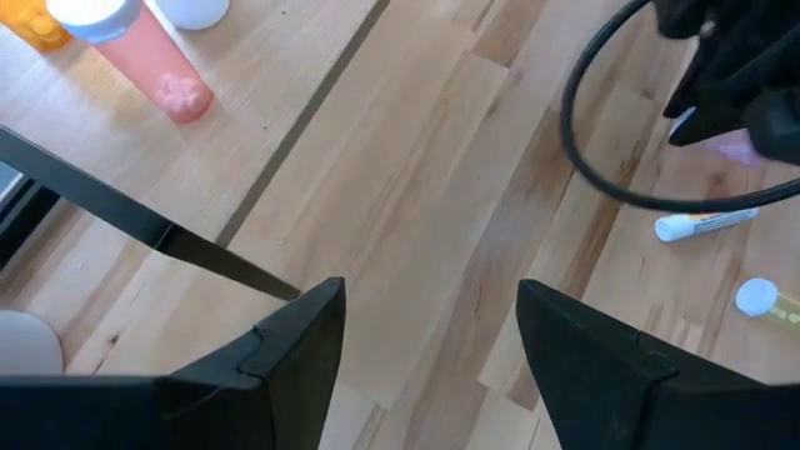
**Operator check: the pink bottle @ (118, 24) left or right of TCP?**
Easy: left.

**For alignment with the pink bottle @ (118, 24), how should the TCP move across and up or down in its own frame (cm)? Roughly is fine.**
Go 10 cm left and 7 cm up.

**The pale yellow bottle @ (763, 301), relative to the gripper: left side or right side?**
Right for the pale yellow bottle @ (763, 301).

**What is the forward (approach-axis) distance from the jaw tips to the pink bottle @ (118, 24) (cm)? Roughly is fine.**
5 cm in the pointing direction.

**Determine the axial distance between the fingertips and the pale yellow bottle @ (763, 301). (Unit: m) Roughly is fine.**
0.15 m along the approach axis.

